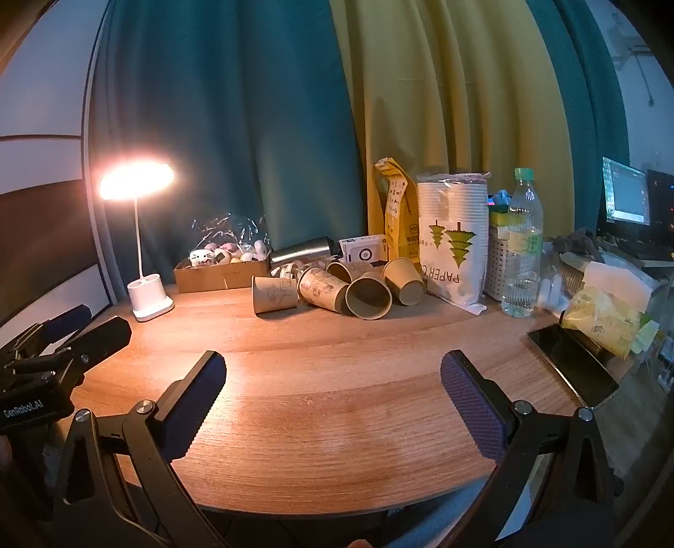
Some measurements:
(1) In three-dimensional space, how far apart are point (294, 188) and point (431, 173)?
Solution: 36 cm
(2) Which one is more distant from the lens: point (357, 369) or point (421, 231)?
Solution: point (421, 231)
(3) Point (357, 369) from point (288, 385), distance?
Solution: 9 cm
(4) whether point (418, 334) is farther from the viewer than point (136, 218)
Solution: nope
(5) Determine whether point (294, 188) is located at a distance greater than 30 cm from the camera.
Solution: yep
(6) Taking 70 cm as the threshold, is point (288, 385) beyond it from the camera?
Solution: nope
